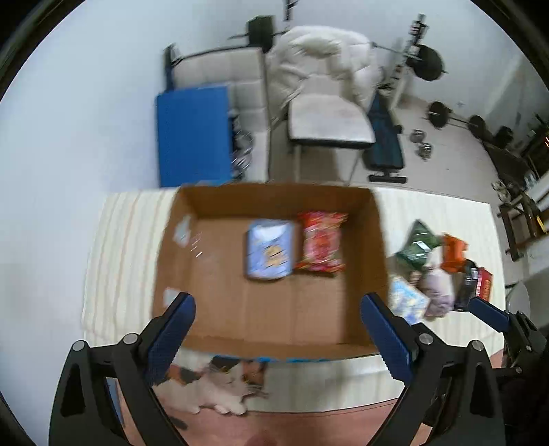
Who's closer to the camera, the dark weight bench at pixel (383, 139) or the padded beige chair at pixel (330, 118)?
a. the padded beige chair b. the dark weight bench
a.

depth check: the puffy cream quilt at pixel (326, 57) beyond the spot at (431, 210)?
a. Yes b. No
a.

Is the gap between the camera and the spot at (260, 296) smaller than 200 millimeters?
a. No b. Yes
a.

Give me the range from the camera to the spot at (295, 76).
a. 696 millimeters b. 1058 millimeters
b.

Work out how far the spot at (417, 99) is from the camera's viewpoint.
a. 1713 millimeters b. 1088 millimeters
a.

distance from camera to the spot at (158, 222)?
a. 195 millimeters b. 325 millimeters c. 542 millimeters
c.

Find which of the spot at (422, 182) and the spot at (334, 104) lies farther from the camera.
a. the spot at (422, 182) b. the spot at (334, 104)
a.

